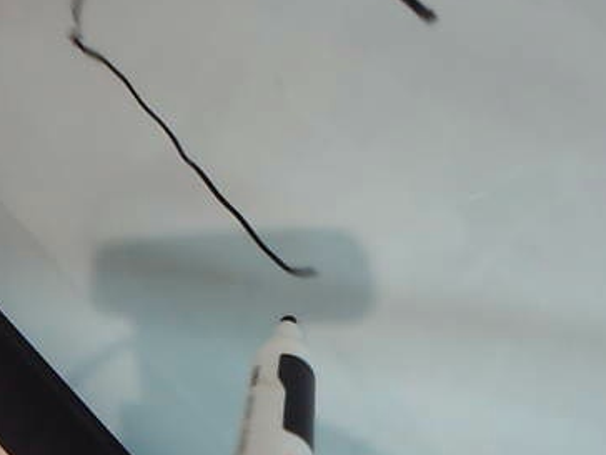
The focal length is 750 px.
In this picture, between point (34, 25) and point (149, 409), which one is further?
point (149, 409)

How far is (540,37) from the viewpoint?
13.3 centimetres

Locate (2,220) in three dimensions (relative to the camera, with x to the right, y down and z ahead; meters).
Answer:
(-0.115, -0.002, 0.295)

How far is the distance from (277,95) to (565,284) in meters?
0.08

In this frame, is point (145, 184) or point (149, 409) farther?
point (149, 409)

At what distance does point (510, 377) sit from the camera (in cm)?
16.9

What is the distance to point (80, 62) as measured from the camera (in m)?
0.22

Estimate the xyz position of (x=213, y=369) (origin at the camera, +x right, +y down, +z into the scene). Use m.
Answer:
(-0.029, 0.046, 0.247)

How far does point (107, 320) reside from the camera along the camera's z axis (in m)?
0.28

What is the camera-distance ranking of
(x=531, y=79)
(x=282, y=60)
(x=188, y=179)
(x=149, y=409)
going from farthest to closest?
(x=149, y=409), (x=188, y=179), (x=282, y=60), (x=531, y=79)

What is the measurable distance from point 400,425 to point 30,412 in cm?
18.6

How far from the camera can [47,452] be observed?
0.31 m

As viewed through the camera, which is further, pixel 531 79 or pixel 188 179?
pixel 188 179

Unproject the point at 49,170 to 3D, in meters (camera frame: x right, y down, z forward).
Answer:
(-0.085, -0.019, 0.256)

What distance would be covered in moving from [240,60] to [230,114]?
0.049 ft

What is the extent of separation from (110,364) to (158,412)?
2.7cm

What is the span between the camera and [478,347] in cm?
17.1

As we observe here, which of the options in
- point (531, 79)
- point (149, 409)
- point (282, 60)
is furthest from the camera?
point (149, 409)

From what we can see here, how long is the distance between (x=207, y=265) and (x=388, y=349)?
64 millimetres

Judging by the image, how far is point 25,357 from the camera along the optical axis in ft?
1.09

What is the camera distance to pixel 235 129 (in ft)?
0.63

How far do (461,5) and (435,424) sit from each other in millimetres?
105

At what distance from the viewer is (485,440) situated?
0.18 m
